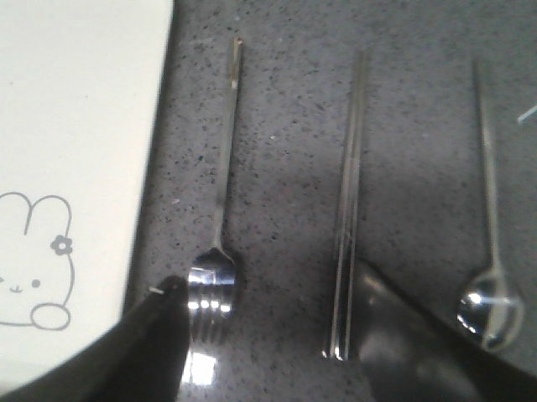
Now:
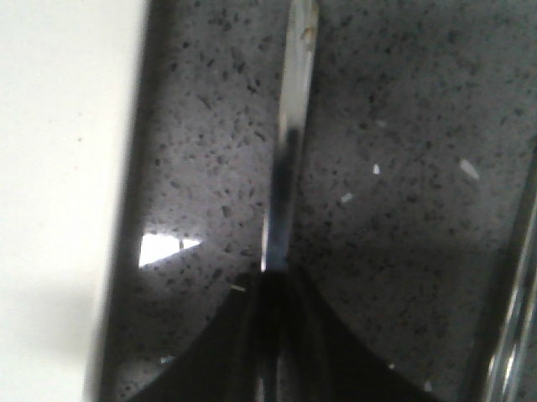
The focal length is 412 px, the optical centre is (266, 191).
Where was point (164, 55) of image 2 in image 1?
[175, 60]
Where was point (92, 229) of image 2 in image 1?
[138, 134]
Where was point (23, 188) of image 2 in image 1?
[106, 116]
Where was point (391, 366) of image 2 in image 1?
on the gripper
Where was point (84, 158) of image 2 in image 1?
[136, 102]
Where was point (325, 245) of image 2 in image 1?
[252, 143]
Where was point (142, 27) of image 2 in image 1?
[165, 48]
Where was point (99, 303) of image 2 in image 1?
[140, 168]
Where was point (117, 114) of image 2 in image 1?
[152, 83]
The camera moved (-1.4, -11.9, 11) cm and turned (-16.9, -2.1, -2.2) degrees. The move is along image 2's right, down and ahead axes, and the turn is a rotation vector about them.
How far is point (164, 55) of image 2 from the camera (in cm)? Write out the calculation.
Same point in image 1: (175, 60)
Lens distortion: small
With the camera's turn undone = (175, 60) rotated by (16.9, 2.1, 2.2) degrees = (186, -95)
Disparity in y = -95 − 55 = -150 px
Pixels from centre = -95 − 191 = -286 px
Depth = (focal length × move down − pixels from centre × move ahead) ÷ disparity = (412 × (-11.9) − (-286) × 11) ÷ (-150) = (-4902.8 − (-3146)) ÷ (-150) = -1756.8 ÷ (-150) = 11.7 cm
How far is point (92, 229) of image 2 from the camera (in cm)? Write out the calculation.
Same point in image 1: (138, 134)
Lens distortion: small
With the camera's turn undone = (138, 134) rotated by (16.9, 2.1, 2.2) degrees = (148, -3)
Disparity in y = -3 − 229 = -232 px
Pixels from centre = -3 − 191 = -194 px
Depth = (focal length × move down − pixels from centre × move ahead) ÷ disparity = (412 × (-11.9) − (-194) × 11) ÷ (-232) = (-4902.8 − (-2134)) ÷ (-232) = -2768.8 ÷ (-232) = 11.9 cm
